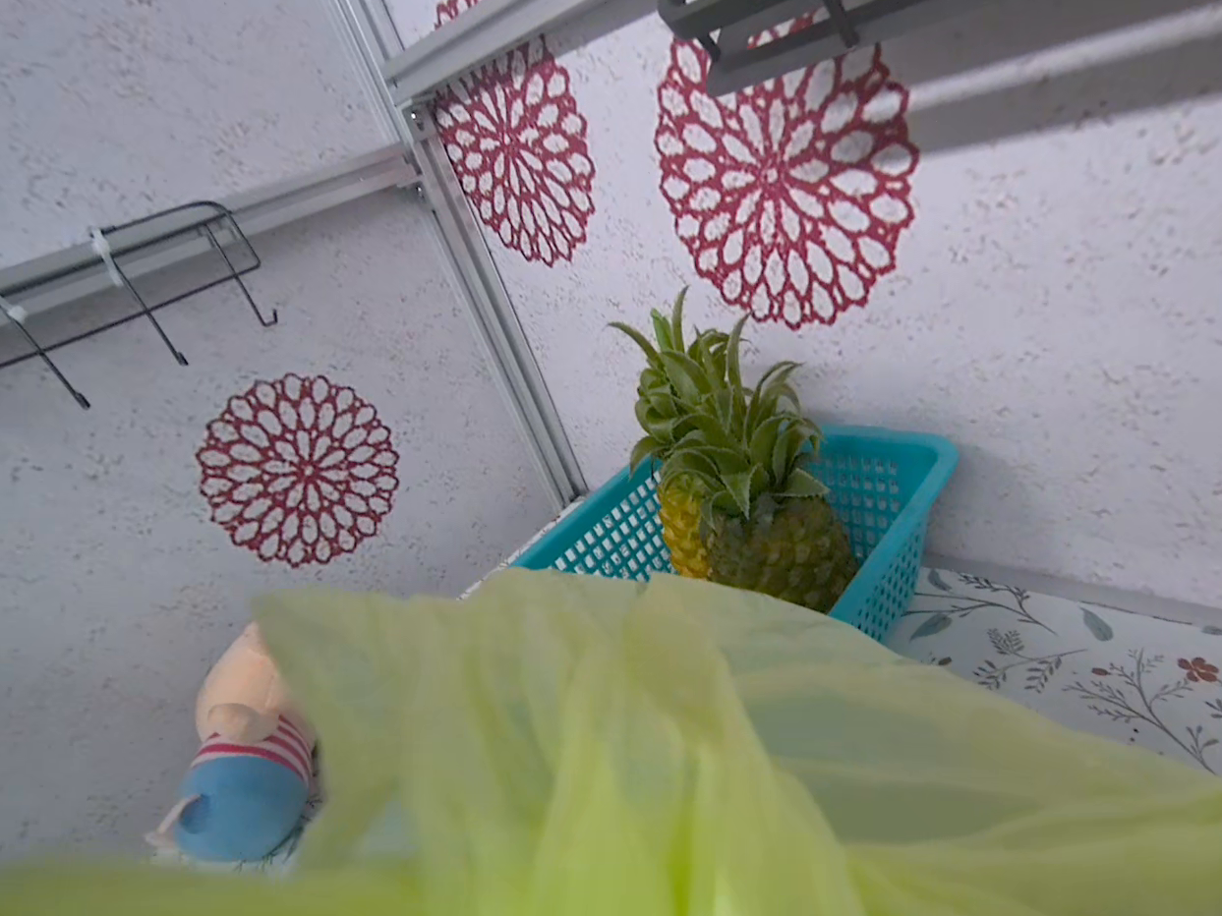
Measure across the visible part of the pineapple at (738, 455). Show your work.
Actual size ≈ 10.7 cm
Opposite edges: (659, 485), (817, 427)
Size in the image = √((817 − 659)² + (485 − 427)²) = 168 px
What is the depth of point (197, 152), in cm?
53.5
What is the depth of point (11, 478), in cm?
48.4
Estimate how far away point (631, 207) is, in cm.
55.4
